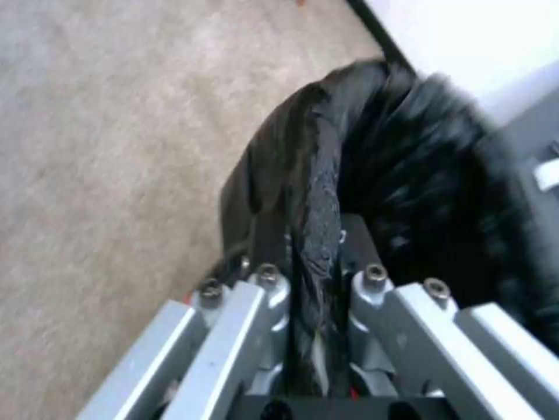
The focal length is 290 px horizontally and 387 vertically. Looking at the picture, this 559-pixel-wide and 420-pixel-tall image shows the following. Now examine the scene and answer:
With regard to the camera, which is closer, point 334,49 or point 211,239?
point 211,239

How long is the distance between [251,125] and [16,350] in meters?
0.41

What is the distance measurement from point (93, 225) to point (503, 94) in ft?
4.41

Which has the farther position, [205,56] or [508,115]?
[508,115]

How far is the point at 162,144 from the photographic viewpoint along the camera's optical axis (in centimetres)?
41.6

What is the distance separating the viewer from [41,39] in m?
0.36

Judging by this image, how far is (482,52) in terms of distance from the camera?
1017 millimetres

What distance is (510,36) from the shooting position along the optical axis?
97.1 centimetres

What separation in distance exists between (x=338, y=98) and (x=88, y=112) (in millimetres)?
373

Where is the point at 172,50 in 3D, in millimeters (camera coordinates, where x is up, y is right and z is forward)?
(208, -186, 492)

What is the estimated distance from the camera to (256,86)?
59.4 centimetres

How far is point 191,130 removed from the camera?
45.6 cm

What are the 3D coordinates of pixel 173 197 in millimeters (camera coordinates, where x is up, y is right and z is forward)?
(13, -147, 397)

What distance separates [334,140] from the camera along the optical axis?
113 millimetres

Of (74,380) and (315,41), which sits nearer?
(74,380)

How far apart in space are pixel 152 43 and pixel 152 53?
20mm

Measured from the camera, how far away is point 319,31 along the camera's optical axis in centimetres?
87.4
